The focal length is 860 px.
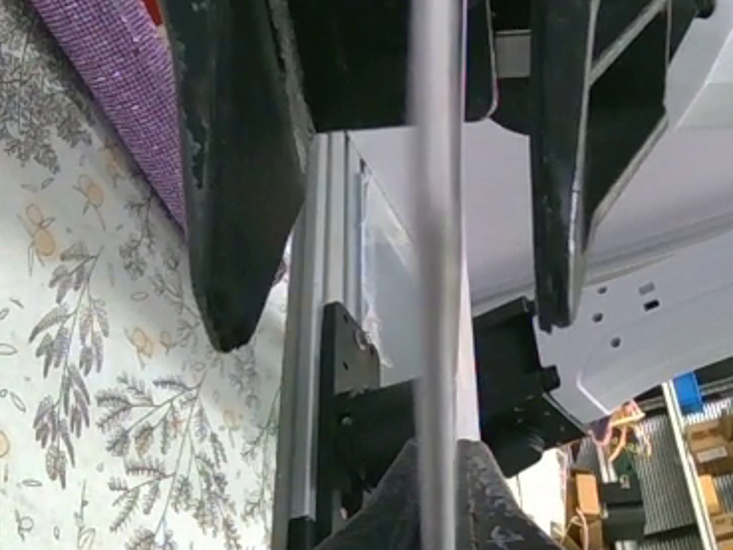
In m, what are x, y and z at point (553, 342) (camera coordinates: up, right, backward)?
(-0.038, 0.104, -0.466)

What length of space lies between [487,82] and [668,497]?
13.949 ft

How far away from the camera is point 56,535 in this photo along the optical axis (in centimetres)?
30.1

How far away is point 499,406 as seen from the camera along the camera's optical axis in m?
0.460

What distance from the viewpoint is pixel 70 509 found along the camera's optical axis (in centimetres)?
31.2

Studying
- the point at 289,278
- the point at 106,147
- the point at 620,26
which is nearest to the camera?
the point at 620,26

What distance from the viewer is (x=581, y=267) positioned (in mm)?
116

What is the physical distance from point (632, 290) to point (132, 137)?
262mm

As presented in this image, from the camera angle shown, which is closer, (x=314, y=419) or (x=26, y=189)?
(x=26, y=189)

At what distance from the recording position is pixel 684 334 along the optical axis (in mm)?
429

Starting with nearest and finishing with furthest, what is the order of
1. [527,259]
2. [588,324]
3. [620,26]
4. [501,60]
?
[620,26] → [501,60] → [588,324] → [527,259]

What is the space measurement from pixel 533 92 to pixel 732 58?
200mm

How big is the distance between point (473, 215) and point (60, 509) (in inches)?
22.63

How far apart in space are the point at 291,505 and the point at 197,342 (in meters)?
0.105

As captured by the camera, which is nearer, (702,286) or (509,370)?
(702,286)

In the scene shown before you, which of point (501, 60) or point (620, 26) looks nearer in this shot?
point (620, 26)

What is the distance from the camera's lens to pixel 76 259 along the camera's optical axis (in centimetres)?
36.6

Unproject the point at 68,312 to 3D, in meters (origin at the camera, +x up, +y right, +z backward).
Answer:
(-0.016, -0.116, -0.349)

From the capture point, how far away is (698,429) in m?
4.129

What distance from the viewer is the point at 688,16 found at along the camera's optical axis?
0.880 feet

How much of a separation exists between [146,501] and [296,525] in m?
0.122

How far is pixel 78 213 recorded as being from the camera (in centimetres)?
37.6

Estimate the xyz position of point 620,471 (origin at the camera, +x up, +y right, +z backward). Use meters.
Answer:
(-0.973, 1.262, -4.068)
